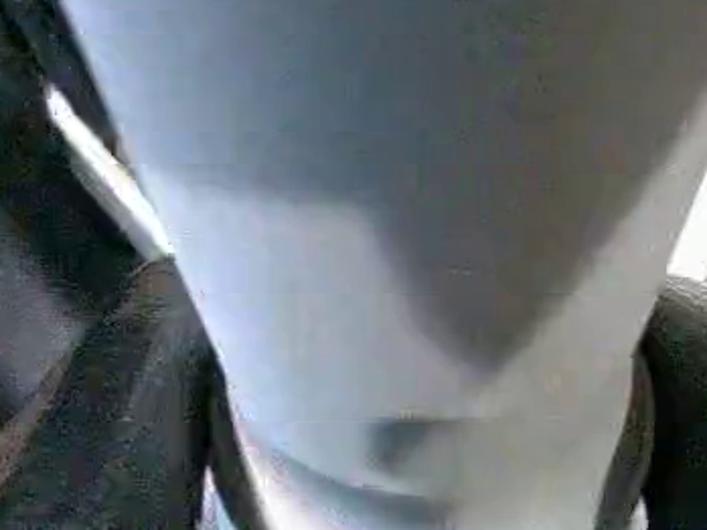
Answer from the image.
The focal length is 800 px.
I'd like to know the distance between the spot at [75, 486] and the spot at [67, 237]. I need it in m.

0.104 m

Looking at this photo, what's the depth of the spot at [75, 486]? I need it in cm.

6.4 cm

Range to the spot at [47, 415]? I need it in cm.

7.1 cm

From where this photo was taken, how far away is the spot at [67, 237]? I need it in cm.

15.9 cm

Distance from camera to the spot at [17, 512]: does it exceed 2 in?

yes

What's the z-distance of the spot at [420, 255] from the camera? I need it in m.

0.050 m

